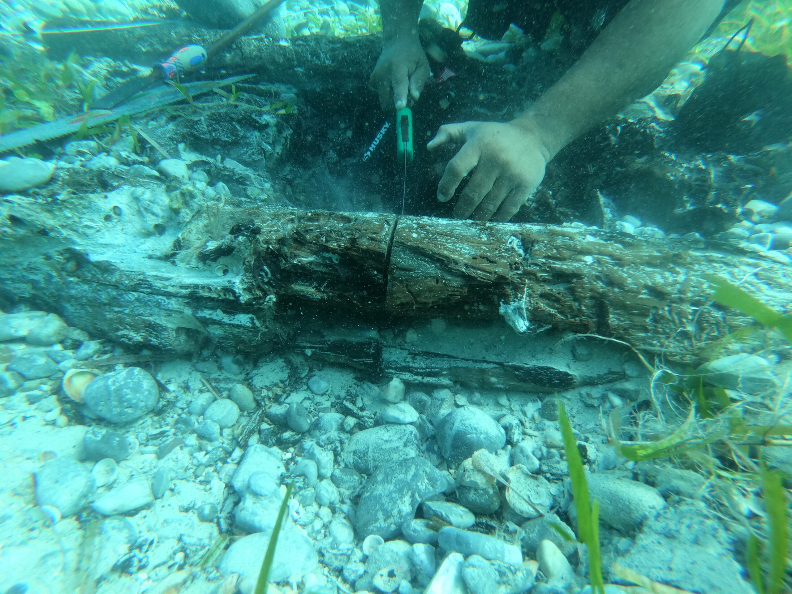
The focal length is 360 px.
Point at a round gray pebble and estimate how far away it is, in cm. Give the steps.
Position in the image: (122, 394)
Opposite edges: (85, 400), (158, 389)
Apparent size = √((158 − 85)² + (400 − 389)²) = 74 px
Real size ≈ 7.6 cm
Distance = focal length × real size ÷ apparent size = 360 × 7.6 ÷ 74 = 37.0 cm
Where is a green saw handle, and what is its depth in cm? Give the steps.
Position in the image: (404, 134)
Opposite edges: (404, 107), (404, 158)
Apparent size = 158 − 107 = 51 px
Real size ≈ 7.3 cm
Distance = focal length × real size ÷ apparent size = 360 × 7.3 ÷ 51 = 51.5 cm
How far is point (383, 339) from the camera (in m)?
0.423
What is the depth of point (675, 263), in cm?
37.5
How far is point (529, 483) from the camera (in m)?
0.332
